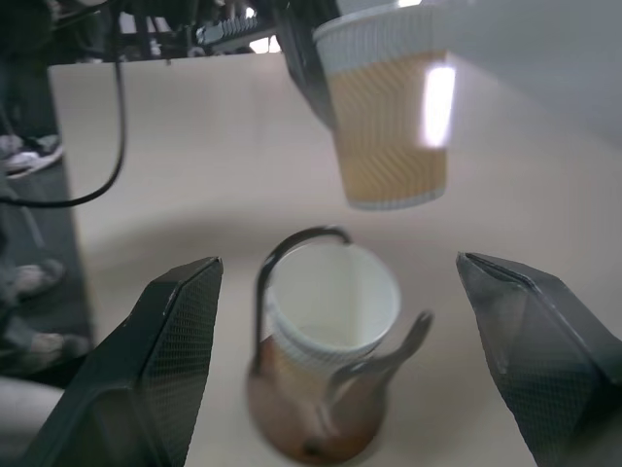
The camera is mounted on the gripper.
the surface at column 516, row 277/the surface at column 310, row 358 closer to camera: The surface at column 516, row 277.
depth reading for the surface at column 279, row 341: 8.7 inches.
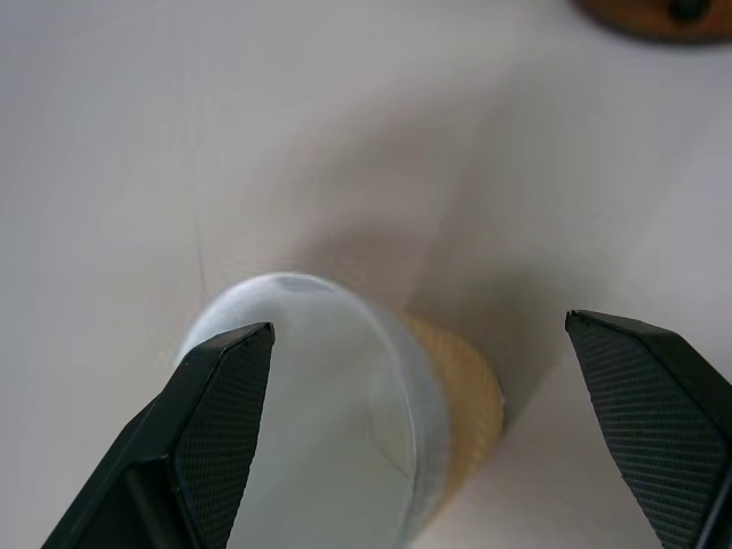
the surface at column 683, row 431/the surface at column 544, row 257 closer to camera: The surface at column 683, row 431.
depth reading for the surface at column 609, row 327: 3.4 inches.
